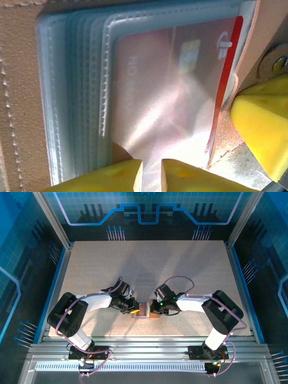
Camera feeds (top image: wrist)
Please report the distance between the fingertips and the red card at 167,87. About 1.2 inches
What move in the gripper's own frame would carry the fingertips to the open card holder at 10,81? Left by 1.3 inches, up by 1.6 inches, back by 0.4 inches
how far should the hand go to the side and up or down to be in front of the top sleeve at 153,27 Right by 0.0 inches, up by 2.0 inches
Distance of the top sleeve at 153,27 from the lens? About 2.8 inches
